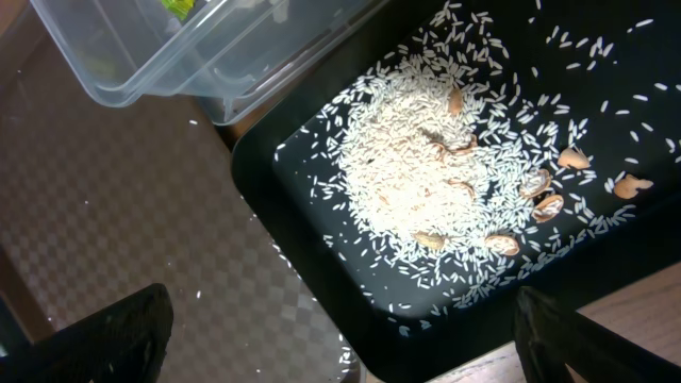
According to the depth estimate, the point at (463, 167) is 21.5 cm from the camera.
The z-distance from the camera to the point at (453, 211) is 22.1 cm.
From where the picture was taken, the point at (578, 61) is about 19.1 cm away.
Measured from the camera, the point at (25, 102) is 31.2 cm away.
